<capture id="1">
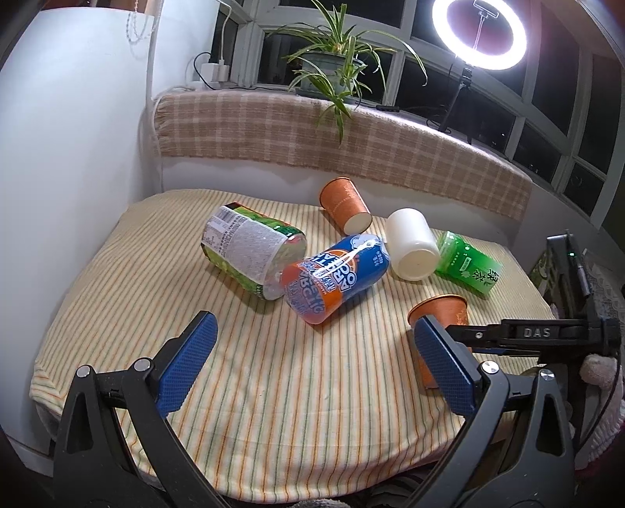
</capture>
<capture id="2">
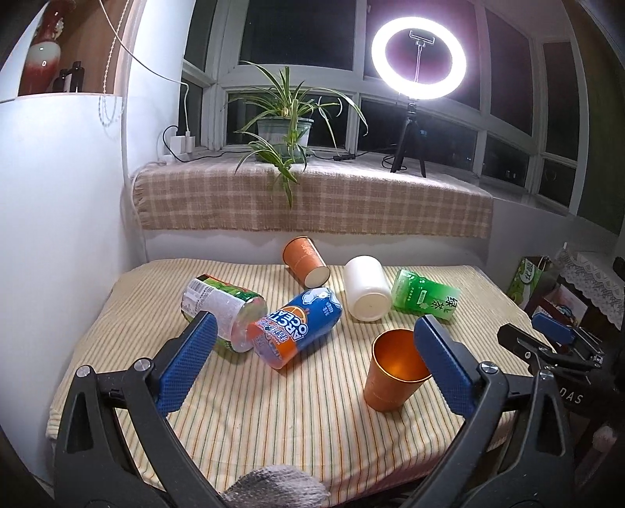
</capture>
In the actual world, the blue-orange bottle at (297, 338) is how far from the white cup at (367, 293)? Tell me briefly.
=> 12.5 centimeters
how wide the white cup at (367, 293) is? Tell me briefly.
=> That'd be about 6.8 centimeters.
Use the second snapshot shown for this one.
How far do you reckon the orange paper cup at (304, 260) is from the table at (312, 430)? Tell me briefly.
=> They're about 28.2 centimeters apart.
